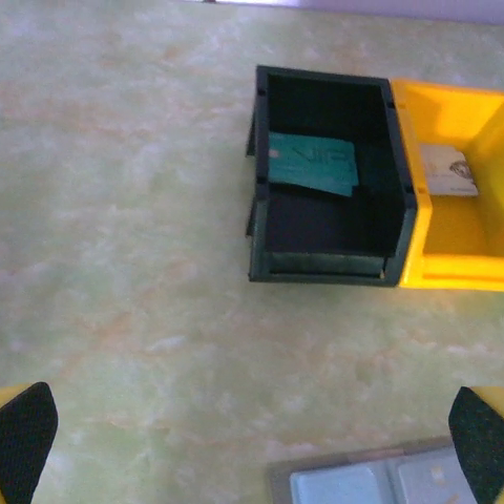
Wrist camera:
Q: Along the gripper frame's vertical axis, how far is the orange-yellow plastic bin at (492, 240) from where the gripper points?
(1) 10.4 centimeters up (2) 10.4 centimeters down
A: 2
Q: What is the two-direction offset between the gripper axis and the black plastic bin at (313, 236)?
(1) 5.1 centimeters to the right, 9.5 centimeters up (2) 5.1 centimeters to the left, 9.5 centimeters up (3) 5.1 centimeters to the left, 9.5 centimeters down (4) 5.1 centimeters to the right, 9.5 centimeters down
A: 4
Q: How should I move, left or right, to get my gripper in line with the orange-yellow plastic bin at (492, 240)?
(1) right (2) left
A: 1
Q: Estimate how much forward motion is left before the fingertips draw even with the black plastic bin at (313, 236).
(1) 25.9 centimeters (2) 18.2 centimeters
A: 1
